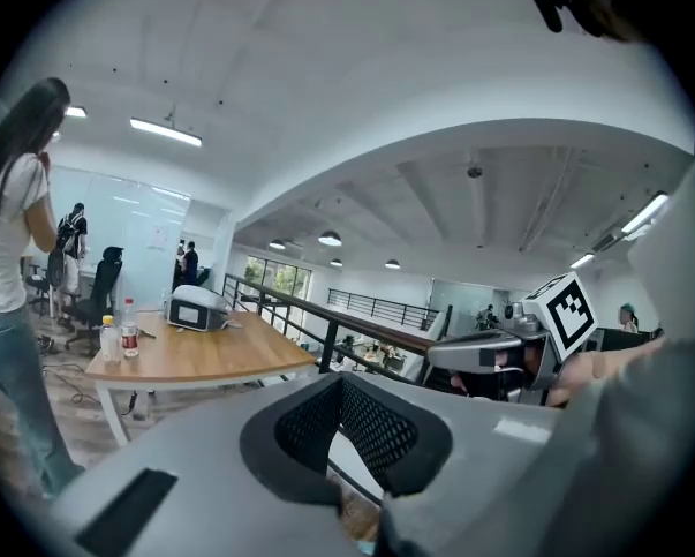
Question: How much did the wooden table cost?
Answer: The photo can't show what the table cost.

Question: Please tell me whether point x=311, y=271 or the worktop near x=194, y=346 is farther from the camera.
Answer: point x=311, y=271

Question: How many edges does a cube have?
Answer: A cube has 12 edges.

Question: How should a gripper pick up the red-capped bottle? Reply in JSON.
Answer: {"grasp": "around the middle of the body", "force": "gentle", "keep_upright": true}

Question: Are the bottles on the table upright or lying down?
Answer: The bottles are standing upright.

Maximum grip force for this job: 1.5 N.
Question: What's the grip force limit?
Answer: 1.5 N

